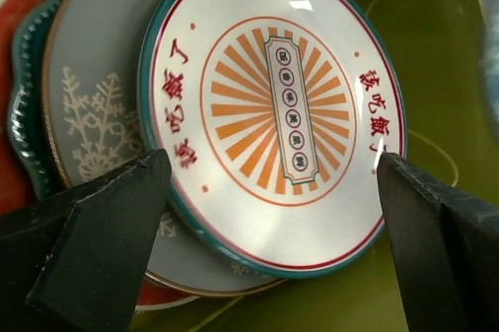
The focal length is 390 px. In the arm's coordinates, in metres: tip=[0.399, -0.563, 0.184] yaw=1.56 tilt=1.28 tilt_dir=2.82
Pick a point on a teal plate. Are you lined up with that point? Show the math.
Teal plate: pixel (27, 132)
Spot straight below the gripper: (192, 171)
Offset right in the picture ≈ -0.065 m
Offset up in the picture ≈ 0.013 m
Picture right, in the arm's axes = (cos(yaw), sin(yaw)) = (cos(1.56), sin(1.56)) = (0.011, 1.000)
Picture up, in the arm's axes = (-sin(yaw), cos(yaw)) = (-1.000, 0.011)
Move = offset right · picture right + offset up · picture up = -0.065 · (0.011, 1.000) + 0.013 · (-1.000, 0.011) = (-0.014, -0.065) m
Goal = tip + move = (0.399, -0.563) + (-0.014, -0.065) = (0.385, -0.628) m
Length of the move = √((-0.014)² + (-0.065)²) = 0.066 m
Lined up (within 0.02 m)? 0.066 ≥ 0.02, so no
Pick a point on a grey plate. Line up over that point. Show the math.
Grey plate: pixel (99, 27)
Spot straight below the gripper: (192, 171)
Offset right in the picture ≈ -0.047 m
Offset up in the picture ≈ 0.065 m
Picture right, in the arm's axes = (cos(yaw), sin(yaw)) = (cos(1.56), sin(1.56)) = (0.011, 1.000)
Picture up, in the arm's axes = (-sin(yaw), cos(yaw)) = (-1.000, 0.011)
Move = offset right · picture right + offset up · picture up = -0.047 · (0.011, 1.000) + 0.065 · (-1.000, 0.011) = (-0.066, -0.046) m
Goal = tip + move = (0.399, -0.563) + (-0.066, -0.046) = (0.333, -0.609) m
Length of the move = √((-0.066)² + (-0.046)²) = 0.080 m
Lined up before moving (within 0.02 m)? 0.080 ≥ 0.02, so no
